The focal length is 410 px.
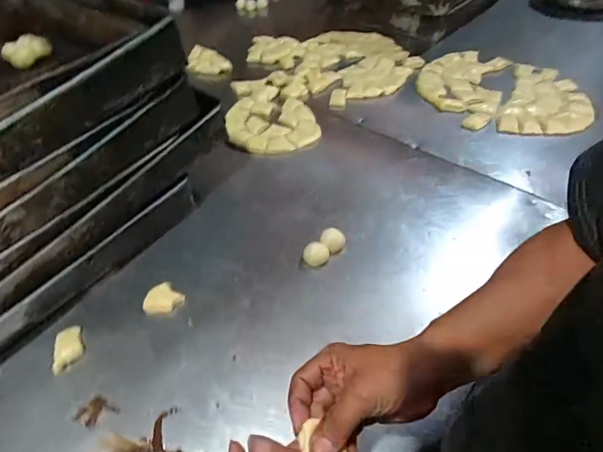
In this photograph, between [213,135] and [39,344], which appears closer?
[39,344]

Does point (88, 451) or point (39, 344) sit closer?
point (88, 451)

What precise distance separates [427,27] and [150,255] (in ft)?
2.783

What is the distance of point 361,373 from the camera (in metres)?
0.325

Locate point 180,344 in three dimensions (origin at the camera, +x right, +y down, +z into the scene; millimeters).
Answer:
(-158, 154, 515)

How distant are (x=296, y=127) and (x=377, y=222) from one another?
0.908 feet

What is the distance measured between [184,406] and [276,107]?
0.616 meters

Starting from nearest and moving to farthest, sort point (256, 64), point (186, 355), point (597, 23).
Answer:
1. point (186, 355)
2. point (256, 64)
3. point (597, 23)

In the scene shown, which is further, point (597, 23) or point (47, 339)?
point (597, 23)

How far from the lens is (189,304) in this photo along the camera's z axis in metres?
0.553

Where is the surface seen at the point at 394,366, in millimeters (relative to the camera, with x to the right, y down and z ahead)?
(72, 109, 323)

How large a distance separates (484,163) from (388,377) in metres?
0.533

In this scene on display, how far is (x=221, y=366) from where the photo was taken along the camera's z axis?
49.6 cm

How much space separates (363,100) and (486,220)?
1.215 ft

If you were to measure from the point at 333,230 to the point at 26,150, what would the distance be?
396 millimetres

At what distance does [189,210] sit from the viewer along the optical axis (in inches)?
25.05

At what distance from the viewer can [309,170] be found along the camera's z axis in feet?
2.380

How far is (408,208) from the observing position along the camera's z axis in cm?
66.0

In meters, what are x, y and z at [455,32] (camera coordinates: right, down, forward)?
(0.397, -0.501, 1.089)

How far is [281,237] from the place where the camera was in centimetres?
62.8

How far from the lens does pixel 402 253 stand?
0.605 meters

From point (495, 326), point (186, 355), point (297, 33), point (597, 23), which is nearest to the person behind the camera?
point (495, 326)

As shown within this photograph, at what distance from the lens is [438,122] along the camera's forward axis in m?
0.807
